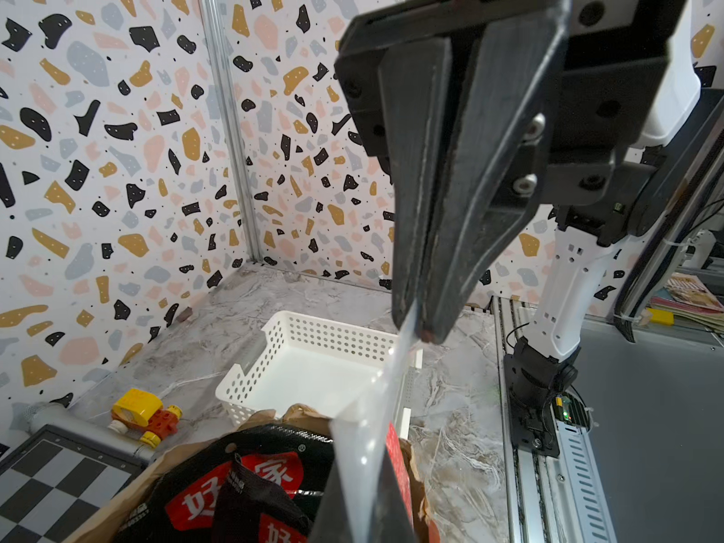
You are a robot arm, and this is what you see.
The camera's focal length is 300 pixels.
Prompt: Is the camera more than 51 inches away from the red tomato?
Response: no red tomato in this image

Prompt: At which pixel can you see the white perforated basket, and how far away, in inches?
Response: (x=307, y=367), 24 inches

